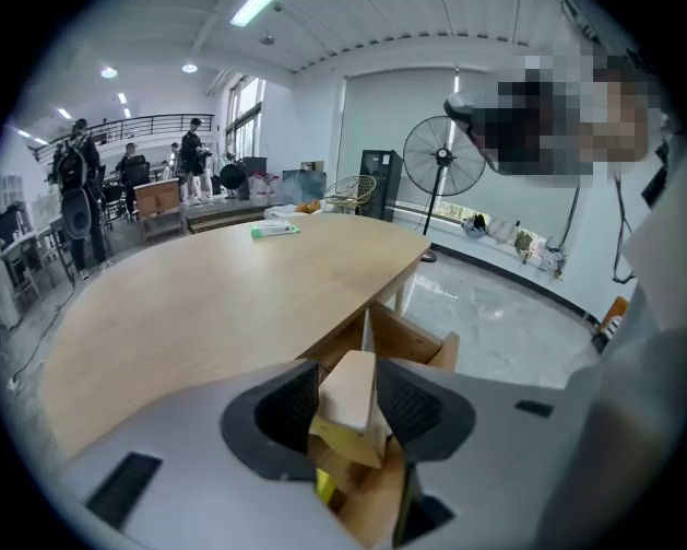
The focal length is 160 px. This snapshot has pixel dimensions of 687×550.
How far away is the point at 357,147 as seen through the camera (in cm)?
220.6

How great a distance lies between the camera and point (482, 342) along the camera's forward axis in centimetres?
67.9

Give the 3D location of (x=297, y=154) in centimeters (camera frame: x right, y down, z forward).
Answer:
(-87.2, -225.4, 264.2)

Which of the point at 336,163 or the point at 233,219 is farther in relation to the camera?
the point at 336,163

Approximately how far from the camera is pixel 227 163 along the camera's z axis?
3.000 m

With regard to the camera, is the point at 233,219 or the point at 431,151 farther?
the point at 233,219

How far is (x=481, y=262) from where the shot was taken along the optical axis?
1.660 m

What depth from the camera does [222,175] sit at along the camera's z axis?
238.1cm

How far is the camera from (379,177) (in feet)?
5.463

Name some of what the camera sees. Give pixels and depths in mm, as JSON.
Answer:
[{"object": "fan", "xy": [440, 160], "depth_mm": 1205}]

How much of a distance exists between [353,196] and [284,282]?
8.430 ft

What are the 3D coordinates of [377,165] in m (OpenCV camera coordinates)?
(0.371, -1.227, 1.624)

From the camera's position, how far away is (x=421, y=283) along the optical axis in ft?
3.921

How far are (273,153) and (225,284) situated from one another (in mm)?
4099

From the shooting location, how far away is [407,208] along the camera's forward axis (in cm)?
216.3

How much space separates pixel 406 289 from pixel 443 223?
1.284m

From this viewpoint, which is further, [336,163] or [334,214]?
[336,163]

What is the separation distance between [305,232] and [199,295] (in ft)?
1.005
